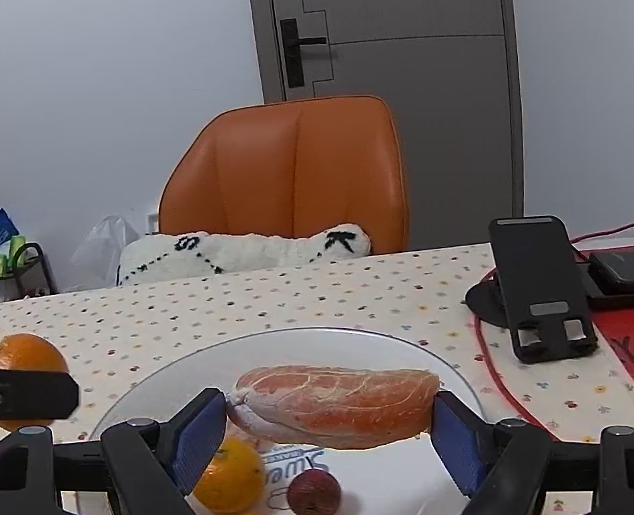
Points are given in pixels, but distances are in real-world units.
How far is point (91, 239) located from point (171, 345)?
130.0 centimetres

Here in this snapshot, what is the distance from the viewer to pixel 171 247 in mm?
823

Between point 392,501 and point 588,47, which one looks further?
point 588,47

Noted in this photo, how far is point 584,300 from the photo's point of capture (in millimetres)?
326

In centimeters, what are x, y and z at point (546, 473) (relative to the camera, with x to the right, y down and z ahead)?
(4.0, 3.8, 7.5)

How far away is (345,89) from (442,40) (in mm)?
374

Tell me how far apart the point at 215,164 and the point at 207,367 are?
2.075ft

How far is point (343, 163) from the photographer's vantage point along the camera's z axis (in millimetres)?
777

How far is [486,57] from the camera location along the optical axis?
1.55 metres

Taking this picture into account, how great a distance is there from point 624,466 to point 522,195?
71.11 inches

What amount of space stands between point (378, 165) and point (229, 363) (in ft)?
1.55

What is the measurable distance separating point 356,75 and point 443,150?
0.40m

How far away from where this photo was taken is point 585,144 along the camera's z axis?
1.18 meters

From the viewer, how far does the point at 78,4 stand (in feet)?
4.92

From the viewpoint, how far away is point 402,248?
2.259 ft

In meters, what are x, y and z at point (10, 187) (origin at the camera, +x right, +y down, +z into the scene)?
(-1.247, -0.298, 1.740)

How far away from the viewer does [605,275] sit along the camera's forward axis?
0.37 m

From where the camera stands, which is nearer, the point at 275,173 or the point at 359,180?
the point at 359,180

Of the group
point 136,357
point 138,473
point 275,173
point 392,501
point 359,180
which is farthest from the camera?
point 275,173

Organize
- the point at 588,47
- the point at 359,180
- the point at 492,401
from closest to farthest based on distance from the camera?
the point at 492,401, the point at 359,180, the point at 588,47

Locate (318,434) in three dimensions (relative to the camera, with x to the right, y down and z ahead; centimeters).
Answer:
(0.0, 4.7, 12.6)

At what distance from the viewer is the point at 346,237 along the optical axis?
27.99 inches
